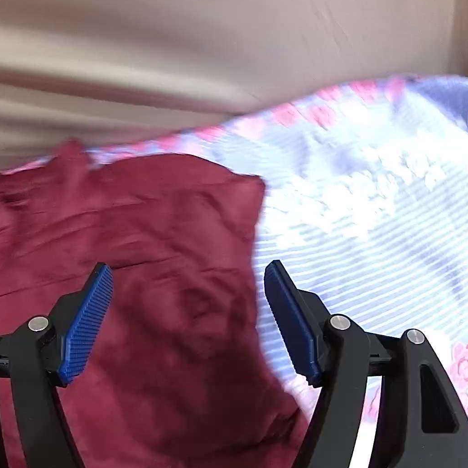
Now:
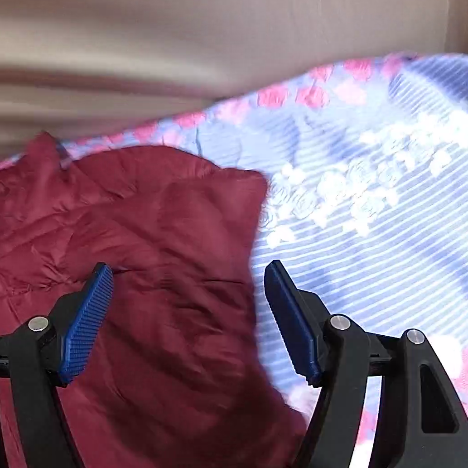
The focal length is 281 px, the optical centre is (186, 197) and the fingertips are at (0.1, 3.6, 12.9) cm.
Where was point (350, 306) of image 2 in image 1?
[349, 301]
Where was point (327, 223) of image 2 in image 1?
[332, 228]
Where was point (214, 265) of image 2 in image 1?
[218, 264]
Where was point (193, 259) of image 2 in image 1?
[199, 259]
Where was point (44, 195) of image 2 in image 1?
[74, 196]
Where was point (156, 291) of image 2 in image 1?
[164, 288]
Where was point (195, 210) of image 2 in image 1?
[199, 212]
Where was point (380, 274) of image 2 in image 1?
[377, 274]
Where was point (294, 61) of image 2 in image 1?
[305, 81]
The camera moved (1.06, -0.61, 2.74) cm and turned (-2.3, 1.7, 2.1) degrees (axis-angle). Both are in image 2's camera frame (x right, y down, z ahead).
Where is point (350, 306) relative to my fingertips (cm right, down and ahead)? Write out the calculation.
Match in image 1: (349, 301)
Lens distortion: large, but it mostly cancels out here
Without the rotation = (349, 301) rotated by (2.3, -1.7, -2.1) degrees = (339, 281)
Parallax in y = 281 − 306 = -25 px
Pixels from centre = 281 − 197 = 84 px
Depth = (focal length × move down − pixels from centre × move ahead) ÷ parallax = (281 × (-0.61) − 84 × 2.74) ÷ (-25) = (-171.41 − 230.16) ÷ (-25) = -401.57 ÷ (-25) = 16.1 cm
Right of the camera ≈ 11.5 cm
Down from the camera ≈ 7.6 cm
Offset = (right, down, depth) − fingertips = (11.5, 7.6, 16.1) − (0.1, 3.6, 12.9) = (11.4, 4.0, 3.2) cm
Between the fingers? no
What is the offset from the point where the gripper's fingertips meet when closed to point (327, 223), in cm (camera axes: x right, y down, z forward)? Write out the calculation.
Match in image 1: (332, 228)
Lens distortion: too large to triangulate
Depth ≈ 19.5 cm
Right of the camera ≈ 10.8 cm
Down from the camera ≈ 2.0 cm
Offset = (right, down, depth) − fingertips = (10.8, 2.0, 19.5) − (0.1, 3.6, 12.9) = (10.7, -1.6, 6.6) cm
Between the fingers? no
